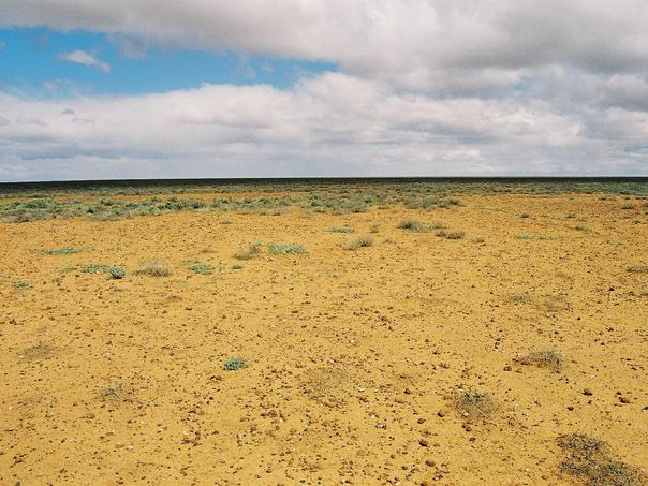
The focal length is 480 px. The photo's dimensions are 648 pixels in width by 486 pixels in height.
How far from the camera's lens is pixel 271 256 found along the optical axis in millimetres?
14726

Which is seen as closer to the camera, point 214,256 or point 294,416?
point 294,416

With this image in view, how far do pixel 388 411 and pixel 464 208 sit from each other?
25971mm

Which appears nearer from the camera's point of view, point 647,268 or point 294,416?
point 294,416

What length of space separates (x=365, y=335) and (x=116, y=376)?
3910mm

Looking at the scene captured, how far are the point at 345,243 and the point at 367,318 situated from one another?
7944 millimetres

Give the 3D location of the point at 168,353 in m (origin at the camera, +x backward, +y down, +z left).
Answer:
(-7.67, 1.75, 2.45)

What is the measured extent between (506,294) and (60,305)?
9419 millimetres

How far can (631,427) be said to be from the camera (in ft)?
17.9

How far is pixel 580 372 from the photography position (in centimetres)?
677

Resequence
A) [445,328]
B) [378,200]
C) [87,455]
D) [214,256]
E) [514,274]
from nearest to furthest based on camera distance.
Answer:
[87,455] < [445,328] < [514,274] < [214,256] < [378,200]

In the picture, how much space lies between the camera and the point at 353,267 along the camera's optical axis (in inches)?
519

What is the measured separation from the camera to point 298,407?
5967 millimetres

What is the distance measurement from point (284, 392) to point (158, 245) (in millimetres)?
12201

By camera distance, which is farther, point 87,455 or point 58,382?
point 58,382

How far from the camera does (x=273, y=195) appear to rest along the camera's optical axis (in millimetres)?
50091

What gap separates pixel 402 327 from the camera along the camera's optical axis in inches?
338

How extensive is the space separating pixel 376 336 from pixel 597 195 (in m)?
43.2

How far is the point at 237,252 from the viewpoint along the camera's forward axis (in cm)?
1509

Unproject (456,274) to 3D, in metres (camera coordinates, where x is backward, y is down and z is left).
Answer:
(-12.20, 0.79, -3.38)

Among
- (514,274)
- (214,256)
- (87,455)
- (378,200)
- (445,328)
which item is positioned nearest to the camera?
(87,455)

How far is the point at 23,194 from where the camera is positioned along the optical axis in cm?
5975

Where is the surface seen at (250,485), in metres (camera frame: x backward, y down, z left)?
(-4.64, 2.33, 0.70)
